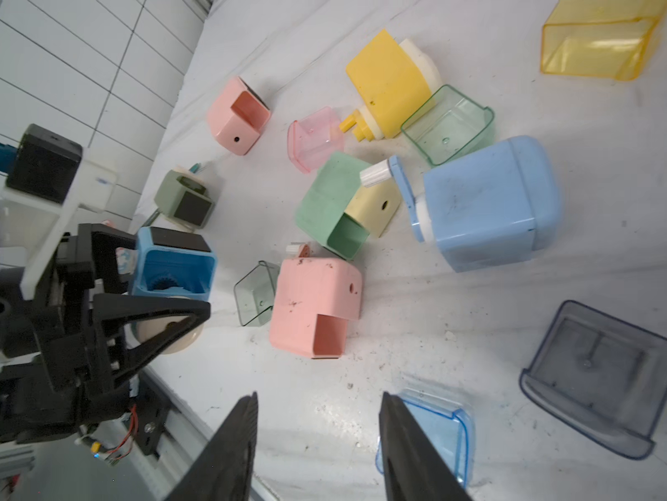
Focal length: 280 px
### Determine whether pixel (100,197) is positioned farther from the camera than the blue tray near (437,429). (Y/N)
N

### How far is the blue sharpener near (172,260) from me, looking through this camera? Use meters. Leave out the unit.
0.223

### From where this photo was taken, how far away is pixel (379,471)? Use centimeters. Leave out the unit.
22.3

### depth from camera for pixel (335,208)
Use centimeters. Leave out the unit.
24.0

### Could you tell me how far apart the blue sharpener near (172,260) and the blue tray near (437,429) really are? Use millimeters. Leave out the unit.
240

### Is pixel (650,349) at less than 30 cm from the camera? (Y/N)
Y

